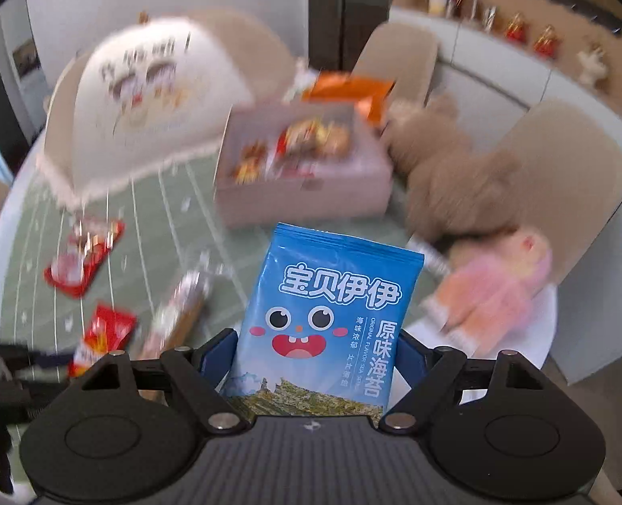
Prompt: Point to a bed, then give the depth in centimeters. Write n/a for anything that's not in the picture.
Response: n/a

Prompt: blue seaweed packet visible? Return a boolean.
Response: True

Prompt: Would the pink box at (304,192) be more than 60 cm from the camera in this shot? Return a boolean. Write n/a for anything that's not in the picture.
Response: False

